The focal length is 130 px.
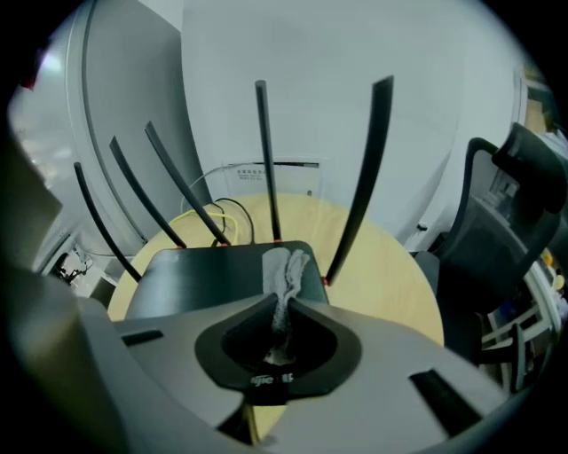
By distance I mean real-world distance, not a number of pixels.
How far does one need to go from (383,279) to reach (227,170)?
20.15 inches

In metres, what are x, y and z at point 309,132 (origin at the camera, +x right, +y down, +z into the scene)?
(0.073, -0.266, 0.332)

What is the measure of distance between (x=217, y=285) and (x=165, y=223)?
0.132 meters

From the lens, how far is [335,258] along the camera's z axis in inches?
5.20

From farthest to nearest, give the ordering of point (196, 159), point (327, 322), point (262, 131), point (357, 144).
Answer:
point (196, 159) > point (357, 144) > point (262, 131) > point (327, 322)

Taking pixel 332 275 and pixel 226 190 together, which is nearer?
pixel 332 275

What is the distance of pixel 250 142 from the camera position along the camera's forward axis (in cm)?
36.0

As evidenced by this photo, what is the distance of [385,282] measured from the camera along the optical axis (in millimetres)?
176

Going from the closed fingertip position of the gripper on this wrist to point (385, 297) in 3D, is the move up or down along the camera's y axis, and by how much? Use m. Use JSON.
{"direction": "down", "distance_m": 0.053}

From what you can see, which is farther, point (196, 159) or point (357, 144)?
point (196, 159)

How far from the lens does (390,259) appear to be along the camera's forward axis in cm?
20.7

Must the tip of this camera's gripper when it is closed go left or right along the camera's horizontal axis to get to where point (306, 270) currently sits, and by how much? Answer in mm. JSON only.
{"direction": "right", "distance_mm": 34}

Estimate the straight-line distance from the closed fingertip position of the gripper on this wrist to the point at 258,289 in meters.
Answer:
0.038

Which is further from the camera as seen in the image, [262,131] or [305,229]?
[305,229]

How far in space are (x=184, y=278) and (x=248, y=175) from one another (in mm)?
363

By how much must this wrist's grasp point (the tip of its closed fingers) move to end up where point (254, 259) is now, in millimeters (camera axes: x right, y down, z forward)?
(-31, -10, 60)

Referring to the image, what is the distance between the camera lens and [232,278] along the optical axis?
5.72 inches

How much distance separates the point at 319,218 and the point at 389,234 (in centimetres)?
16.7

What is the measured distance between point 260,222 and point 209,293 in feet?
0.640

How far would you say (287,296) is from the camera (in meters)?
0.102

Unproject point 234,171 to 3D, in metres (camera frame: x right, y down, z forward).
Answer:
(-0.165, -0.185, 0.420)

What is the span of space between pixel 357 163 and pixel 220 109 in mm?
448

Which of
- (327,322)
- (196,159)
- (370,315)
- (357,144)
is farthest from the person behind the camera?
(196,159)

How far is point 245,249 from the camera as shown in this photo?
179 mm

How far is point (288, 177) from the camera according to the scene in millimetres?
392

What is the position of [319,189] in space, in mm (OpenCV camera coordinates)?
(109, -114, 398)

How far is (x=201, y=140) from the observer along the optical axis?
360 mm
